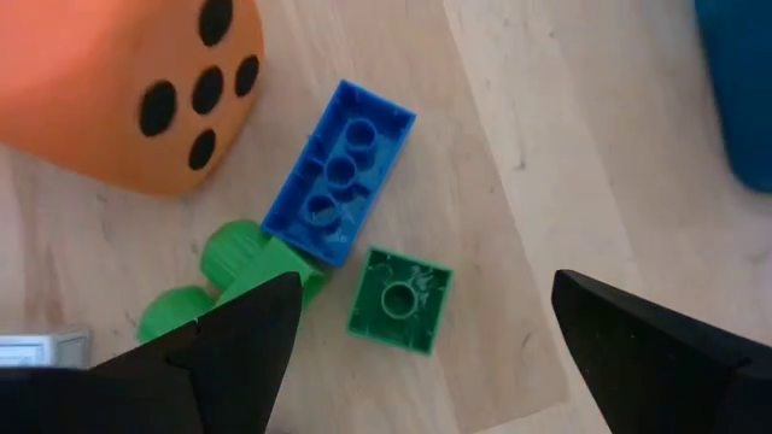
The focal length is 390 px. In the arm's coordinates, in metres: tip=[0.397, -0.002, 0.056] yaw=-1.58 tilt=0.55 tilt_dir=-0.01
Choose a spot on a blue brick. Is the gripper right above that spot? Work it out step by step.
Blue brick: pixel (335, 172)
Going straight down, the gripper lands at: (417, 287)
Offset right in the picture: about -0.030 m
Offset up in the picture: about 0.043 m
Picture right, in the arm's axes = (cos(yaw), sin(yaw)) = (cos(-1.58), sin(-1.58)) = (-0.009, -1.000)
Picture up, in the arm's axes = (-sin(yaw), cos(yaw)) = (1.000, -0.009)
Move = offset right * picture right + offset up * picture up = -0.030 * (-0.009, -1.000) + 0.043 * (1.000, -0.009) = (0.043, 0.030) m
Goal = tip + move = (0.397, -0.002) + (0.043, 0.030) = (0.440, 0.028) m
Length of the move = sqrt(0.043^2 + 0.030^2) = 0.052 m
Lined up (within 0.02 m)? 0.052 >= 0.02, so no
